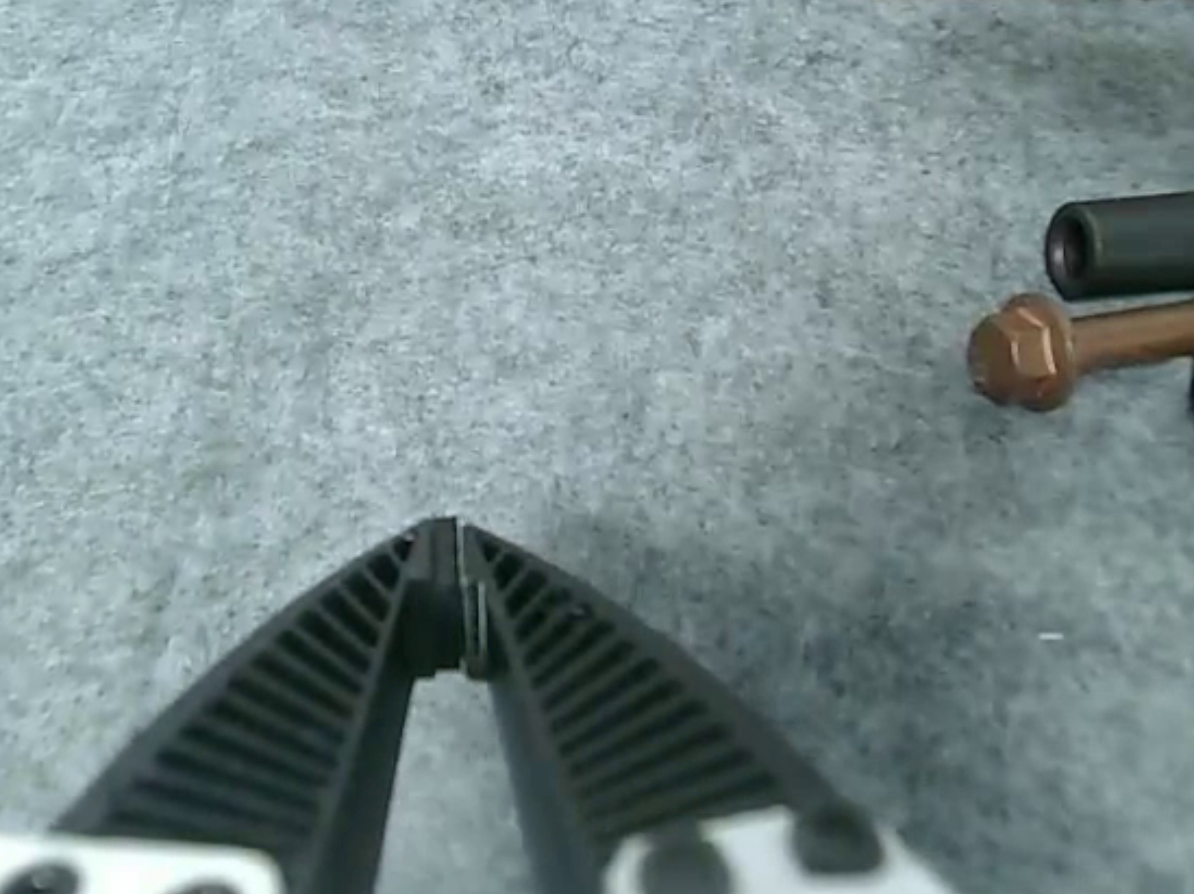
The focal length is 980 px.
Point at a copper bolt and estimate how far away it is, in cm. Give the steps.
Position in the image: (1027, 355)
Opposite edges: (968, 350), (1192, 356)
Size in pixels = √((1192 − 968)² + (356 − 350)²) = 224 px
Actual size ≈ 3.9 cm
Depth = focal length × actual size ÷ size in pixels = 980 × 3.9 ÷ 224 = 17.1 cm
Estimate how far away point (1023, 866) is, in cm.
14.5
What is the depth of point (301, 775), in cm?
8.7
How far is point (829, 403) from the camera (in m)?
0.180
